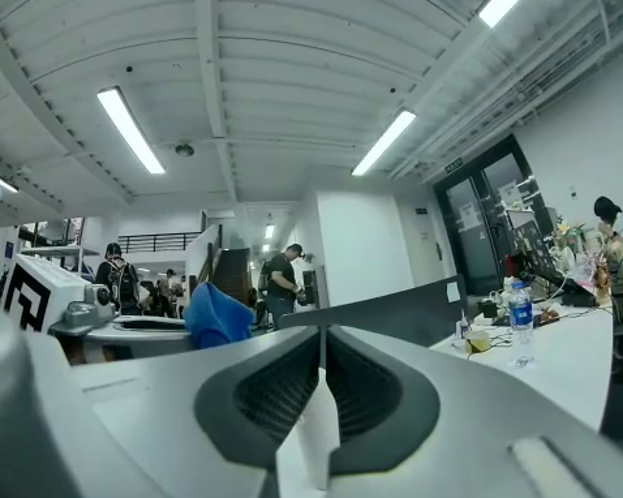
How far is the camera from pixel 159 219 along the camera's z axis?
254.57 inches

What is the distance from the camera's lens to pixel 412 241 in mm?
3135

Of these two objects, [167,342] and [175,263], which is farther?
[175,263]

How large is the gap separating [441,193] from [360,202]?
1.999 metres

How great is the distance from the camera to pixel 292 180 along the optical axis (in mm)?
3358

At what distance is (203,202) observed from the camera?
339.4 cm

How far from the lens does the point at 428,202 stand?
348.7 centimetres

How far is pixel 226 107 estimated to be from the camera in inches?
66.70

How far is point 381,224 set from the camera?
3010 millimetres

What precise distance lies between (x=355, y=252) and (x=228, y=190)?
229.8cm

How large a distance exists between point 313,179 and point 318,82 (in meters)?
1.452

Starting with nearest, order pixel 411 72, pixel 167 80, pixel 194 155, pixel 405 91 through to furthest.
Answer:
pixel 167 80 < pixel 411 72 < pixel 405 91 < pixel 194 155

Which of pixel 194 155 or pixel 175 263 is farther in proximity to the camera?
pixel 175 263

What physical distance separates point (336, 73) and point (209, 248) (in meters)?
7.079

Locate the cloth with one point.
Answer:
[219,316]

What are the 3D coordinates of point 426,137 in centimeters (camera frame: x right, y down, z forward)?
(174.0, -167.5, 241.7)

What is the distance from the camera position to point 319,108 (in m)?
1.881

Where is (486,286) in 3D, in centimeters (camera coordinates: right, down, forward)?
(304.4, 72.3, 271.1)
